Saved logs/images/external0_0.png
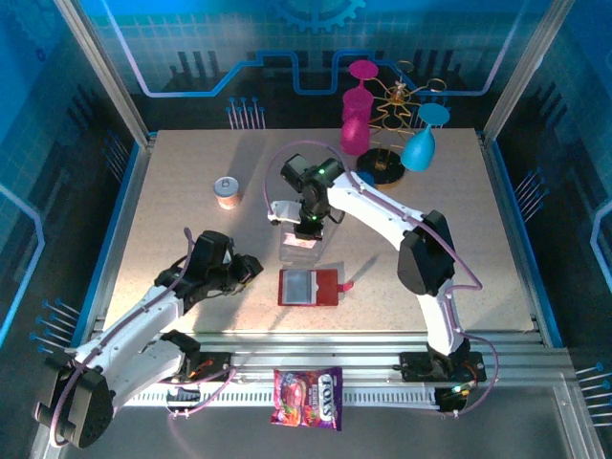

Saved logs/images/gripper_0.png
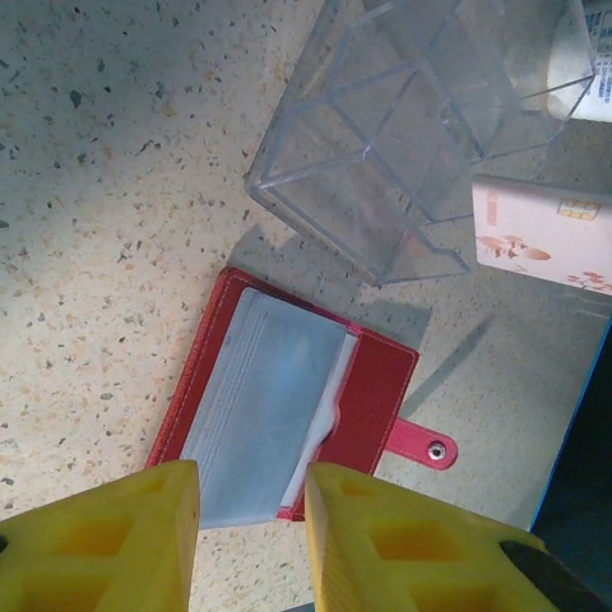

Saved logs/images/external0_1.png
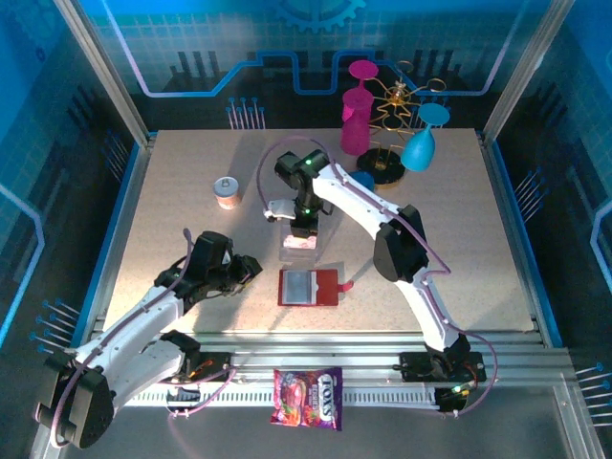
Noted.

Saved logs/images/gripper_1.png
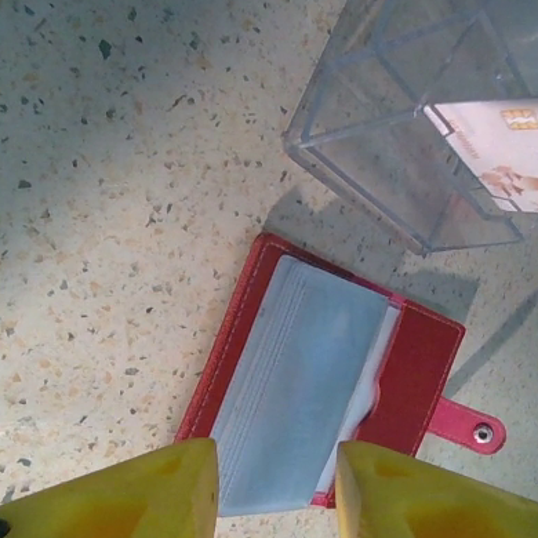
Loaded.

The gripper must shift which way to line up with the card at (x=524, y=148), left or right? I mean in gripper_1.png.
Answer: Right!
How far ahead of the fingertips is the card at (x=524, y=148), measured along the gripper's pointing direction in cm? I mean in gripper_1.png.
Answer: 10.1 cm.
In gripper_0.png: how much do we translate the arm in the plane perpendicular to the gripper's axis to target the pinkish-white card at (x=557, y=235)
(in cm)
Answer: The move is 9.5 cm right and 2.2 cm up.
